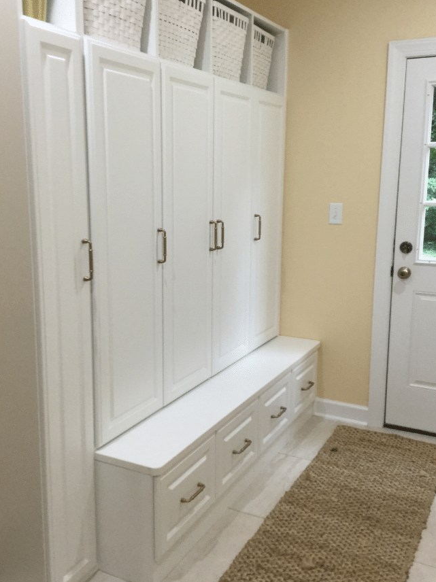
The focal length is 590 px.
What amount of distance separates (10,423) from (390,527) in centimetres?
156

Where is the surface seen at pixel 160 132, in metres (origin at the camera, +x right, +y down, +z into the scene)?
(-0.22, -0.60, 2.23)

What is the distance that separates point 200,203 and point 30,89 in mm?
1030

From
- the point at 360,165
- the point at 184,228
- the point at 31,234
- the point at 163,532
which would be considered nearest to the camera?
the point at 31,234

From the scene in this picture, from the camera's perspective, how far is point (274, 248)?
11.1 ft

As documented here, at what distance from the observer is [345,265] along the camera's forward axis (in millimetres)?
3352

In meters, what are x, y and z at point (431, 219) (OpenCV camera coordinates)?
(1.12, -0.38, 3.11)

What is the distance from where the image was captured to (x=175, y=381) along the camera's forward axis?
2508mm

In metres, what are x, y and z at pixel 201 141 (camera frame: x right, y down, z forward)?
(-0.07, -0.64, 2.51)

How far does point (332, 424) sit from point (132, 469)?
172 cm

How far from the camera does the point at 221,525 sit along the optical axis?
243 cm

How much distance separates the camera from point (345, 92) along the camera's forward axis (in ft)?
10.5

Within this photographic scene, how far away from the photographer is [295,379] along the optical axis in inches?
125

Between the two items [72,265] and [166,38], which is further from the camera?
[166,38]

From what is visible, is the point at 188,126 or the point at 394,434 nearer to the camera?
the point at 188,126

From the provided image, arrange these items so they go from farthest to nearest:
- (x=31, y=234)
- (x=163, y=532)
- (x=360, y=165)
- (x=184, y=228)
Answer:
1. (x=360, y=165)
2. (x=184, y=228)
3. (x=163, y=532)
4. (x=31, y=234)

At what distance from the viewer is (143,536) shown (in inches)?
79.4

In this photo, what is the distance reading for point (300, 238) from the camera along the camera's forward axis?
11.3 ft

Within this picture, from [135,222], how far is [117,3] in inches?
29.4

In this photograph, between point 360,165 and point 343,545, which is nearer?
point 343,545

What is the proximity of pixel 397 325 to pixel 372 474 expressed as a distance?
0.85 meters

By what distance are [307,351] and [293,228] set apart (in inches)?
28.4

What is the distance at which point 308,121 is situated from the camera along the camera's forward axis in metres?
3.31
